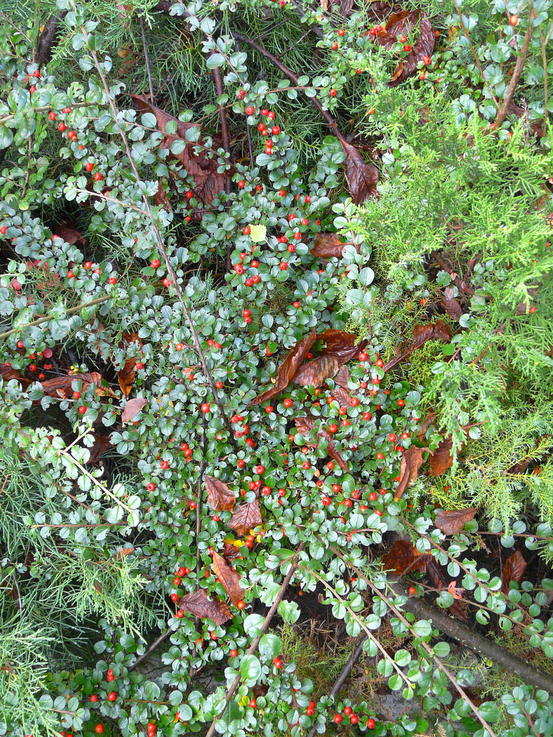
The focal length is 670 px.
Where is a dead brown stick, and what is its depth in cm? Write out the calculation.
Pixel: (514, 73)
Edge pixels: (497, 128), (531, 6)
Apparent size = √((531 - 497)² + (128 - 6)²) = 127 px
Real size ≈ 11.5 cm
Depth = focal length · real size / apparent size = 670 · 11.5 / 127 = 60.7 cm
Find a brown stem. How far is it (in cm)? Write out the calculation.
Pixel: (162, 250)
Edge pixels: (73, 0), (236, 449)
Apparent size = √((236 - 73)² + (449 - 0)²) = 478 px
Real size ≈ 47.5 cm
Depth = focal length · real size / apparent size = 670 · 47.5 / 478 = 66.6 cm
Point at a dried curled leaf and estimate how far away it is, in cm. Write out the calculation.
Pixel: (188, 155)
Edge pixels: (136, 94), (216, 196)
Apparent size = √((216 - 136)² + (196 - 94)²) = 130 px
Real size ≈ 14.6 cm
Depth = focal length · real size / apparent size = 670 · 14.6 / 130 = 75.2 cm
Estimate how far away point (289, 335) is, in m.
0.722
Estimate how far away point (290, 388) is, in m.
0.729
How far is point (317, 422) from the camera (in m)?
0.701
